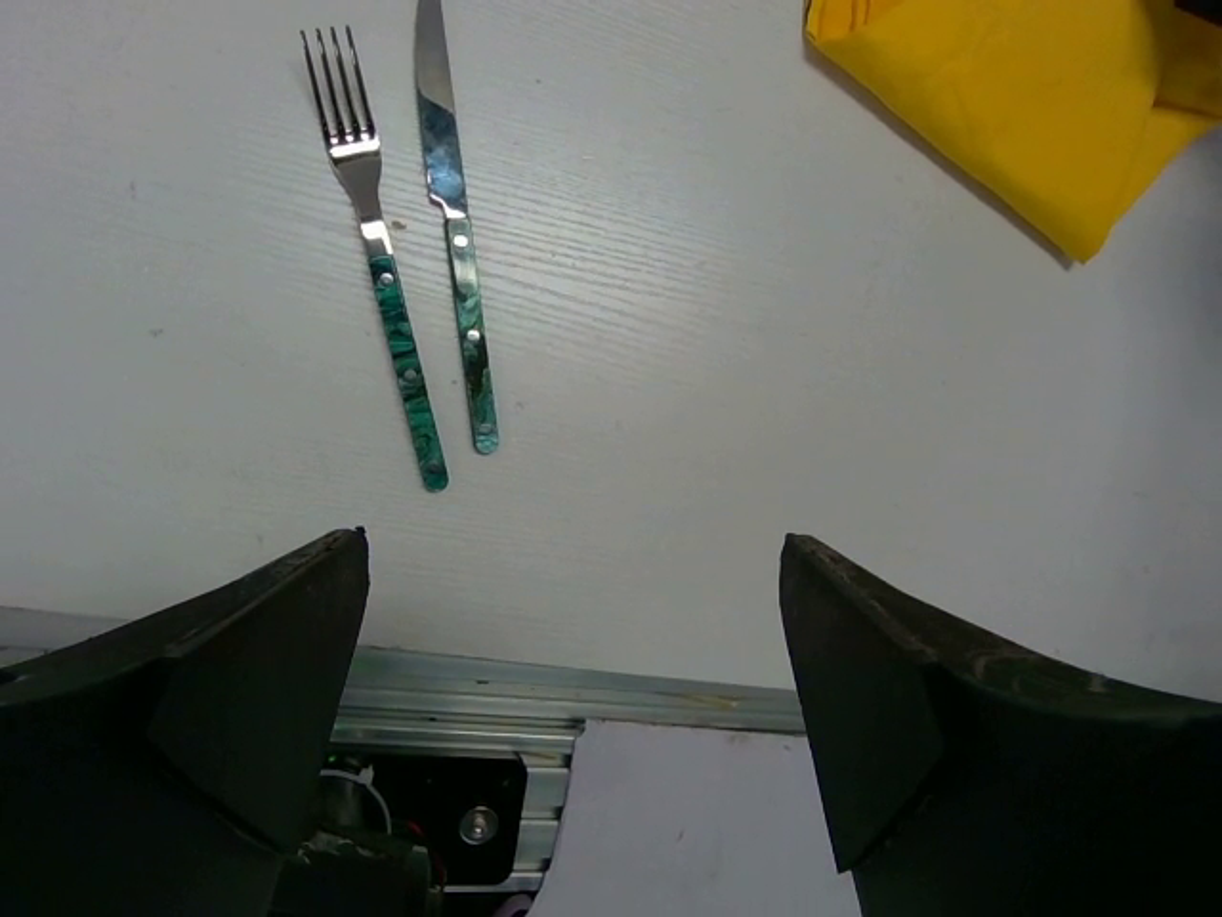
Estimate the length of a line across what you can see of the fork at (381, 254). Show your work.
Actual span ≈ 21.6 cm
Endpoints: (326, 43), (443, 488)
Apparent span = √((443 − 326)² + (488 − 43)²) = 460 px
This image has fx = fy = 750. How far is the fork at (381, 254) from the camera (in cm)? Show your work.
Depth = focal length × actual span / apparent span = 750 × 21.6 / 460 = 35.2 cm
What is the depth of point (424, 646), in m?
0.383
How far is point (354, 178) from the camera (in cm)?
35.3
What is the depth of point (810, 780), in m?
0.443
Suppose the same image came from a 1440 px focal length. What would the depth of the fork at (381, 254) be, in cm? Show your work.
Depth = focal length × actual span / apparent span = 1440 × 21.6 / 460 = 67.6 cm
